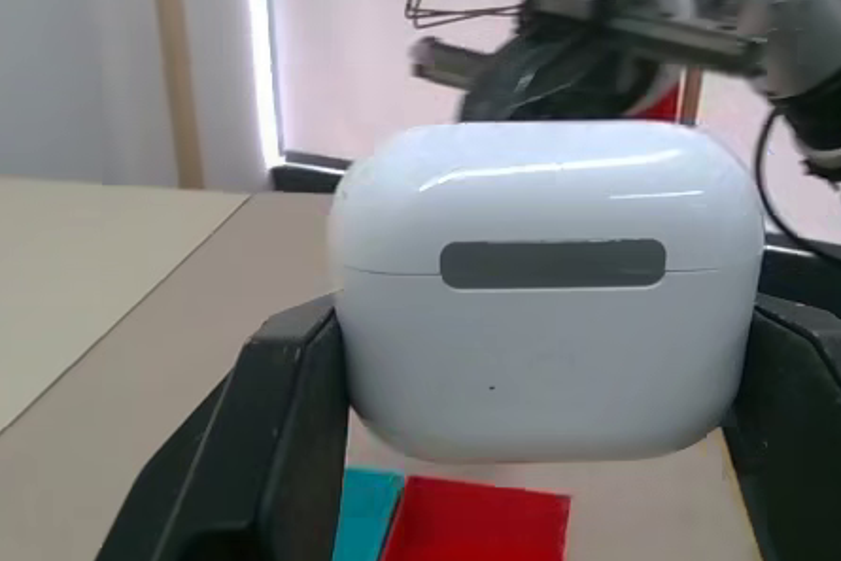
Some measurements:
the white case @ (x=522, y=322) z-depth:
8.5 centimeters.
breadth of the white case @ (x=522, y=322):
4.8 centimeters.
